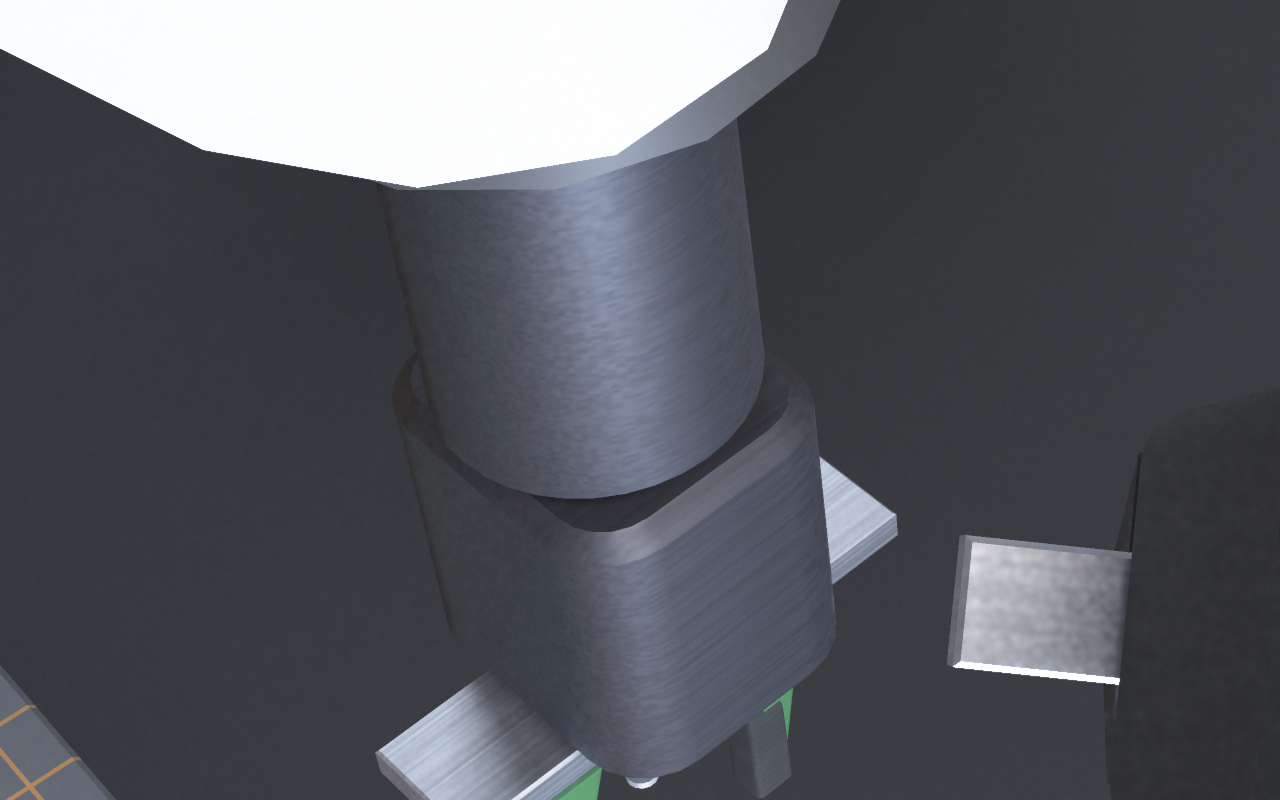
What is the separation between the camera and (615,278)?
1.251 feet

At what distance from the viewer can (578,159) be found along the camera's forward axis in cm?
31.7

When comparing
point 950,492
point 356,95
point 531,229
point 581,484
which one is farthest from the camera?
point 950,492

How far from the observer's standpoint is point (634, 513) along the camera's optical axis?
41.1 centimetres

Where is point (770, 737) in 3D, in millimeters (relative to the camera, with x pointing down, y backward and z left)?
(55, -504, -21)

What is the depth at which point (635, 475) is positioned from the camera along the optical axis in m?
0.408

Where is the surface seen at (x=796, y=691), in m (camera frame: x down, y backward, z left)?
(0.179, -1.893, -0.096)

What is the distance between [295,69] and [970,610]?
0.112 metres

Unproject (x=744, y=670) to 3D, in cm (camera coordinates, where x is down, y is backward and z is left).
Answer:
(3.9, -44.1, -1.5)

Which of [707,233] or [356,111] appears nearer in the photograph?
[356,111]

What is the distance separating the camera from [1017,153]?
2.185 m

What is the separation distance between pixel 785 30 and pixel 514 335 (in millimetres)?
61

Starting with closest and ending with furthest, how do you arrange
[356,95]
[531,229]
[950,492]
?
[356,95], [531,229], [950,492]

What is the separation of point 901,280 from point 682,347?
172.1cm

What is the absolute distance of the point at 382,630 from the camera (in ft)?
6.271

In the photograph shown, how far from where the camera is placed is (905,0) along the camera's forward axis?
227.8cm

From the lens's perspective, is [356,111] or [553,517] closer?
[356,111]

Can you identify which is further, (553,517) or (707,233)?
(553,517)

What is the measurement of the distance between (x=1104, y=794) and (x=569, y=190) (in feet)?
5.038

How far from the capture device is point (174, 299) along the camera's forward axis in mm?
2074

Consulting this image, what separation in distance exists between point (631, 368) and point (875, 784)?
1.486 metres

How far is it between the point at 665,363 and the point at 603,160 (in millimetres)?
56

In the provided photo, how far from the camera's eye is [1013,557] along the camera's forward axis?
0.775 ft
